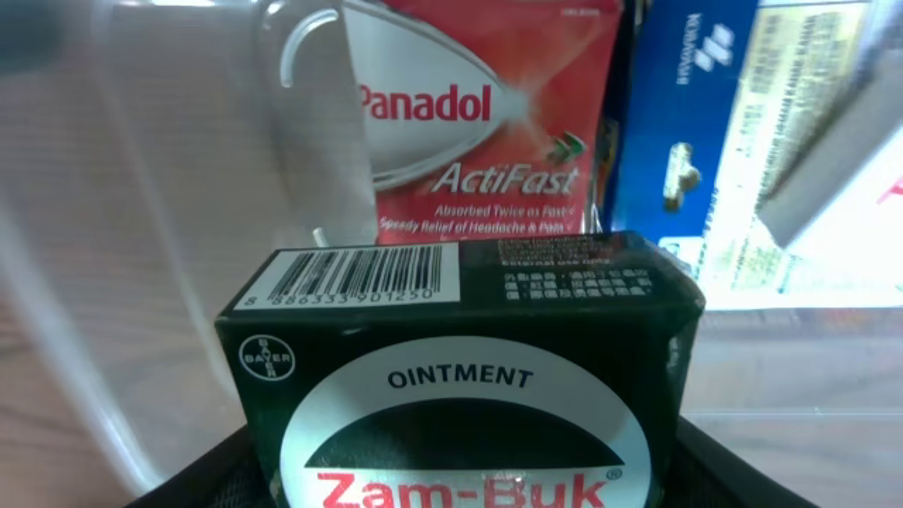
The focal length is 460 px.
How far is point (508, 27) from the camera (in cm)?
11.1
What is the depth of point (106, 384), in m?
0.23
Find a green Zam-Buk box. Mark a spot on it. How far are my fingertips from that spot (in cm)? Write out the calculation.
Where the fingertips would meet: pixel (450, 417), depth ≈ 9.5 cm
Green Zam-Buk box: pixel (459, 371), depth ≈ 6.0 cm
Ahead = object depth - fingertip depth = 6.0 - 9.5 = -3.5 cm
Right of the fingertips ≈ 0.2 cm
Down from the fingertips ≈ -1.8 cm
Distance = sqrt(ahead^2 + right^2 + down^2) = sqrt((-3.5)^2 + 0.2^2 + (-1.8)^2) = 3.9 cm
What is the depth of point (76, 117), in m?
0.17
